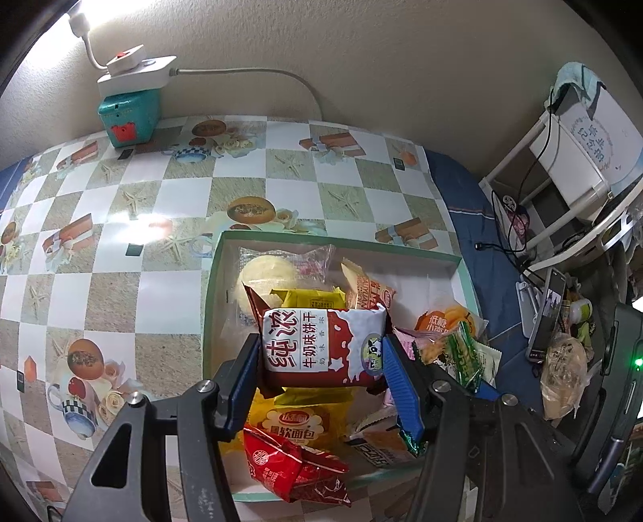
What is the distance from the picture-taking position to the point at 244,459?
0.509 feet

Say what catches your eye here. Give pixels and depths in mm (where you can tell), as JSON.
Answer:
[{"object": "white power strip", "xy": [138, 77]}, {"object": "checked tablecloth", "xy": [101, 241]}, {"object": "white rack", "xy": [563, 161]}, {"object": "red-and-white milk biscuit packet", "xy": [322, 345], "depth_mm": 105}]

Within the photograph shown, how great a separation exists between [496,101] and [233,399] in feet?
1.986

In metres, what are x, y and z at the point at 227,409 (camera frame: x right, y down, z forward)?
(-0.028, 0.041, 0.064)

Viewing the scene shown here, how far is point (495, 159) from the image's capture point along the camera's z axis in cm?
45.8

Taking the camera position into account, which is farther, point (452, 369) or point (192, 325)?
point (192, 325)

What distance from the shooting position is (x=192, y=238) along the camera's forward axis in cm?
22.3

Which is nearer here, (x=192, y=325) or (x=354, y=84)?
(x=192, y=325)

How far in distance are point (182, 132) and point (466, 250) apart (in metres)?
0.468

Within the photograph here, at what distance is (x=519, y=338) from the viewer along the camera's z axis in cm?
30.6

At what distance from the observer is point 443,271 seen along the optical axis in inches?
11.51

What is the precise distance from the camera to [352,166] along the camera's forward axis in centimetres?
32.9

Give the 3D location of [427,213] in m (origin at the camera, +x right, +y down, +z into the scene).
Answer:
(0.159, -0.093, 0.334)

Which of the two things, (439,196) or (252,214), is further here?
(439,196)

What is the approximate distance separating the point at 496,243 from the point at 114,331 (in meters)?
0.578

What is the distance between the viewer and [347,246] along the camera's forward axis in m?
0.239

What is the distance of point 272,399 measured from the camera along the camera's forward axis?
147 millimetres

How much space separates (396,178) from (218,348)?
333 mm
